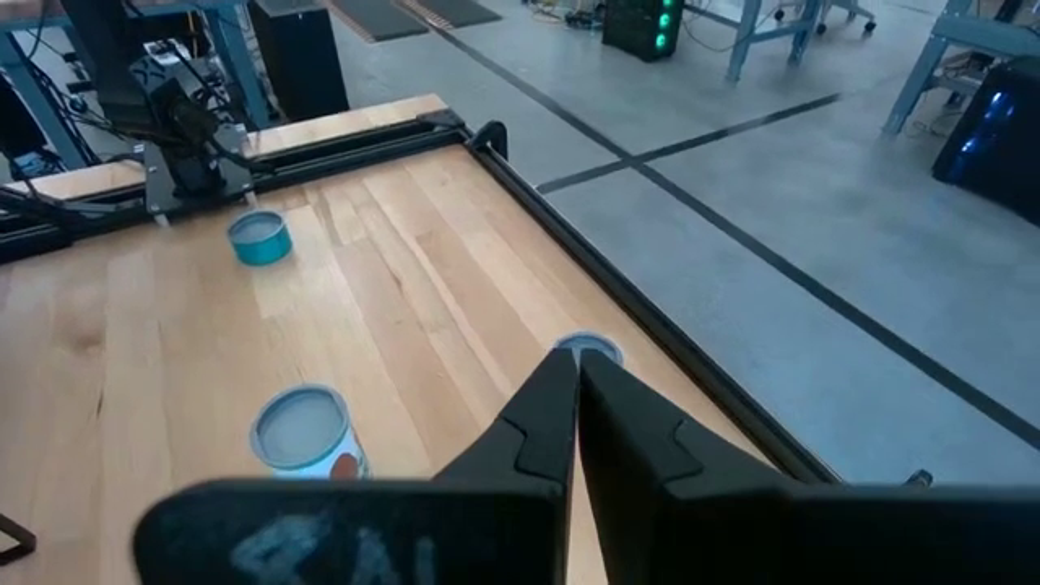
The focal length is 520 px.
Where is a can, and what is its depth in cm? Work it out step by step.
Position in the image: (304, 444)
Edge pixels: (251, 431), (353, 431)
Size in pixels = 353 - 251 = 102 px
Real size ≈ 6.8 cm
Depth = focal length × real size / size in pixels = 520 × 6.8 / 102 = 34.7 cm
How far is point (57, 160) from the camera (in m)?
1.809
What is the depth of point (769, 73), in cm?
336.8
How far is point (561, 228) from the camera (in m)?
0.639
